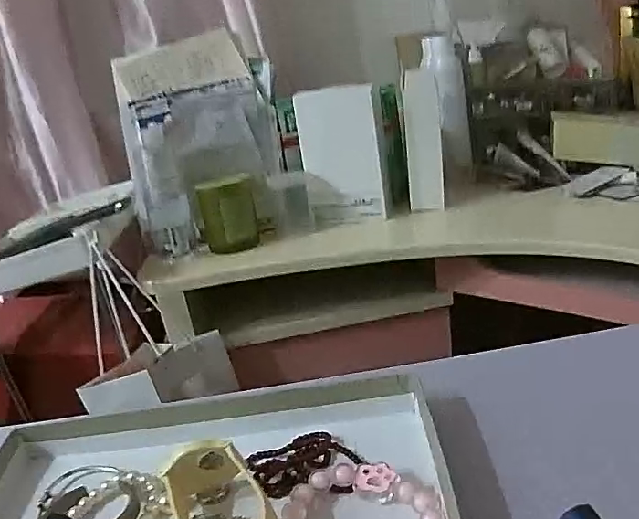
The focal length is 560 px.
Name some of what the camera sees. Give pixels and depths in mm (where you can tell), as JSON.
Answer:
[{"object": "dark red bead bracelet", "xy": [295, 459]}, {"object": "pink bead bracelet", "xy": [435, 518]}, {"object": "yellow band", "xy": [204, 473]}, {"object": "cluttered curved desk", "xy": [505, 226], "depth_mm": 699}]

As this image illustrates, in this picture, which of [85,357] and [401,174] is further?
[401,174]

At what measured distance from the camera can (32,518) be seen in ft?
1.00

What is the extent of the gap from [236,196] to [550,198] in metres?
0.45

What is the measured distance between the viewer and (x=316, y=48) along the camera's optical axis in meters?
1.02

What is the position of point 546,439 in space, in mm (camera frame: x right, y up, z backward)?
(136, -104, -305)

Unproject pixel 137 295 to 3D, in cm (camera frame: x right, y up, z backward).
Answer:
(-23.2, -4.1, -69.5)

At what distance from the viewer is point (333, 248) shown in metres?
0.71

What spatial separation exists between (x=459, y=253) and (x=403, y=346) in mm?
171

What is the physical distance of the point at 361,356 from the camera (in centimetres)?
77.0

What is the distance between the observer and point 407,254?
2.241 ft

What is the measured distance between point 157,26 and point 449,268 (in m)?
0.69

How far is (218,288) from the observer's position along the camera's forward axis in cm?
81.0

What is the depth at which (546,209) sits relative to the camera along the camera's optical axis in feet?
2.41

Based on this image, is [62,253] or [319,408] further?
[62,253]

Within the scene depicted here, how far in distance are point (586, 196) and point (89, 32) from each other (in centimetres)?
89.7

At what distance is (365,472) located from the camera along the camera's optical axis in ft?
0.95
